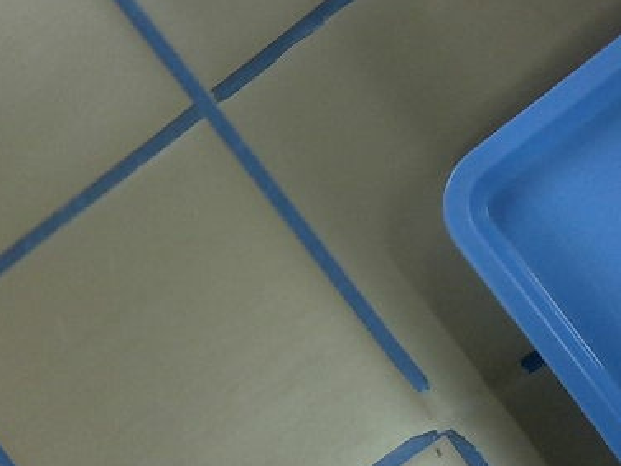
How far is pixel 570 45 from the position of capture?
440 mm

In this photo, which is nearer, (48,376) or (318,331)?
(318,331)

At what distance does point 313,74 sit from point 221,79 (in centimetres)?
5.6

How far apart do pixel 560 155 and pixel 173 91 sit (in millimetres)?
238

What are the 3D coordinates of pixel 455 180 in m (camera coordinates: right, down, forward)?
(0.080, -0.029, 0.418)

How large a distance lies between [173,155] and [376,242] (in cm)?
13.6

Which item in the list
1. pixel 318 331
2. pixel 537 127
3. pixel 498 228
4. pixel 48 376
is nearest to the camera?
pixel 537 127

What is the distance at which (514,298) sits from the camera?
0.42 m

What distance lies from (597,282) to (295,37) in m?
0.23

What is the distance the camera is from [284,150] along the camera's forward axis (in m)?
0.47

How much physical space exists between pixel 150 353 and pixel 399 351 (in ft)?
0.51

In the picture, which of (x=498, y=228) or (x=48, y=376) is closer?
(x=498, y=228)

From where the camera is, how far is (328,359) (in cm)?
46.9

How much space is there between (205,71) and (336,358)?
0.632ft

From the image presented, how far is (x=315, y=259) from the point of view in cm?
46.8

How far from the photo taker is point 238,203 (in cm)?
47.7

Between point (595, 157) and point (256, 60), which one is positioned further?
point (256, 60)

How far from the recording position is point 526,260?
44.0 cm

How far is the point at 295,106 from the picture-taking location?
1.539ft

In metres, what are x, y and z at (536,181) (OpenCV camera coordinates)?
(0.134, -0.031, 0.442)

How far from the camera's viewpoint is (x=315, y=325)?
47.0 cm

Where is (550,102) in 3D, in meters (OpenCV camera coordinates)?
(0.132, -0.072, 0.411)

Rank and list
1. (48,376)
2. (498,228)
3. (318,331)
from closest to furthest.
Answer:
(498,228), (318,331), (48,376)
